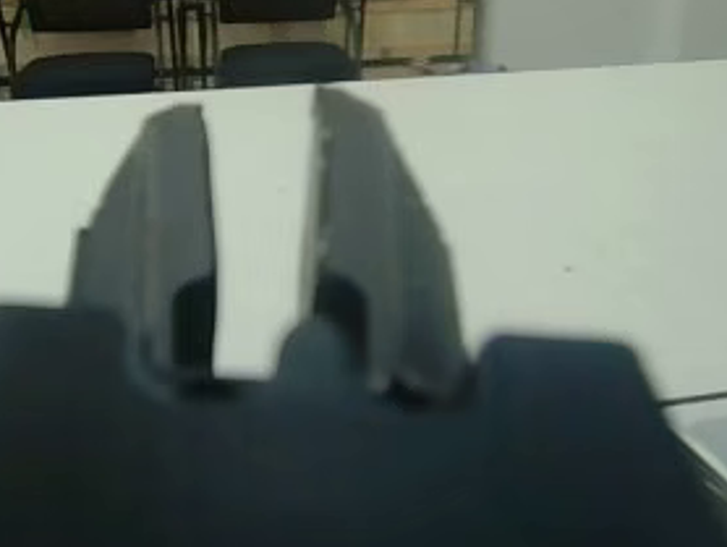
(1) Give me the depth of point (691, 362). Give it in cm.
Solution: 30.8 cm
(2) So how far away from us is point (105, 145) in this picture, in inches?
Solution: 22.0 in
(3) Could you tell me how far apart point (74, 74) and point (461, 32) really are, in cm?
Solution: 150.3 cm
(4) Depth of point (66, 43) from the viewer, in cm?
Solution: 259.3 cm
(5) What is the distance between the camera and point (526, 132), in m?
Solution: 0.577 m
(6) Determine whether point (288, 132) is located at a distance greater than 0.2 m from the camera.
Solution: yes
